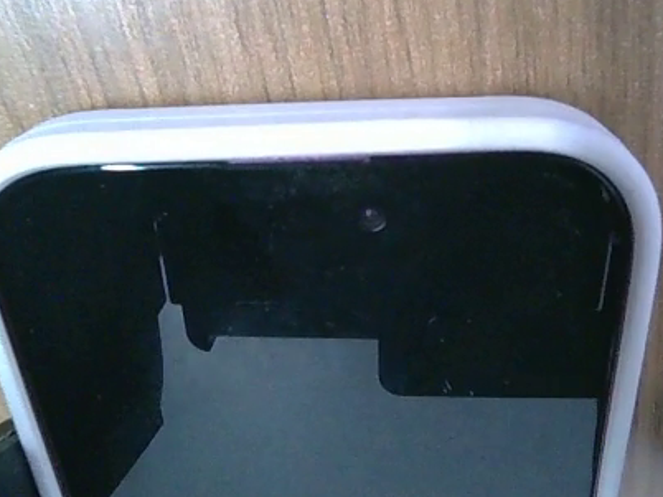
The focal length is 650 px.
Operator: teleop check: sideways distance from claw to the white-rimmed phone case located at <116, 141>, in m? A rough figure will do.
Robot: left by 0.03 meters
